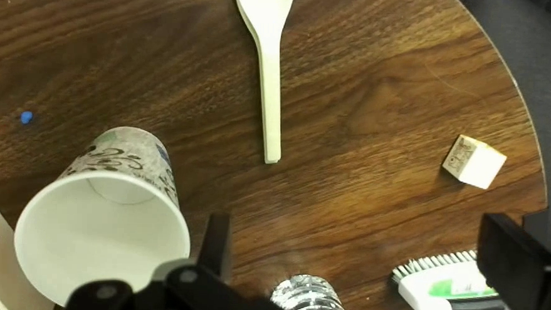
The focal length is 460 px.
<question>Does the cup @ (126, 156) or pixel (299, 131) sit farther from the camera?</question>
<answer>pixel (299, 131)</answer>
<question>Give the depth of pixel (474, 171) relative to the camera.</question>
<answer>37.1 centimetres</answer>
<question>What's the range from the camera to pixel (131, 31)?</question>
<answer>31.1 centimetres</answer>
